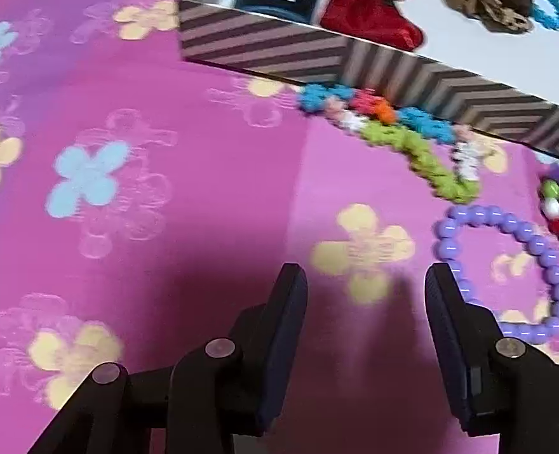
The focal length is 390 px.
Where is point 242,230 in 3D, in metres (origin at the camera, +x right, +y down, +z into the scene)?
(-0.014, 0.002, 0.151)

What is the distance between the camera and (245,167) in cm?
16.1

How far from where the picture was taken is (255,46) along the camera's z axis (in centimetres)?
16.0

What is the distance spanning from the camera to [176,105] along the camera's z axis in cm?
17.0

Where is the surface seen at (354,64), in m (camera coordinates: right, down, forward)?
(0.031, -0.070, 0.155)

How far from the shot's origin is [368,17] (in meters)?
0.171

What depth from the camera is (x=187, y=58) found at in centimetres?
17.7

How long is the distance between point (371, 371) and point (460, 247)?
6.6 cm

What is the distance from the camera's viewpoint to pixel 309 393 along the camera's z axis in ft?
0.428

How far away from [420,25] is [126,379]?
0.234 m

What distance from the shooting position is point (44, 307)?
13.3 centimetres

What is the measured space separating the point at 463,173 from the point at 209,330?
0.126 meters

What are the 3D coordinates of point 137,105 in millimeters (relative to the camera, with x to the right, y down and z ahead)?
(-69, -54, 169)

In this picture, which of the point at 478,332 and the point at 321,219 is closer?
the point at 478,332

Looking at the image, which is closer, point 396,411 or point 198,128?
point 396,411

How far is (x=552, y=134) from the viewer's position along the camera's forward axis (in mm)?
160

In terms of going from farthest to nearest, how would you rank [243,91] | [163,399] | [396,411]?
[243,91] → [396,411] → [163,399]

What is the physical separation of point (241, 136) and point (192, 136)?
2.1 cm

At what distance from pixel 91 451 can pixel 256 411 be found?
0.035 meters

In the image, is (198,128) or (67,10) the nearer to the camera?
(198,128)

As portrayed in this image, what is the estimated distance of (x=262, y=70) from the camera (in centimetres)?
17.4

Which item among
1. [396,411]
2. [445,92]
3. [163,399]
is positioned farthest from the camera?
[445,92]

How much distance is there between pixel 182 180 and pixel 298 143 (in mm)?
53
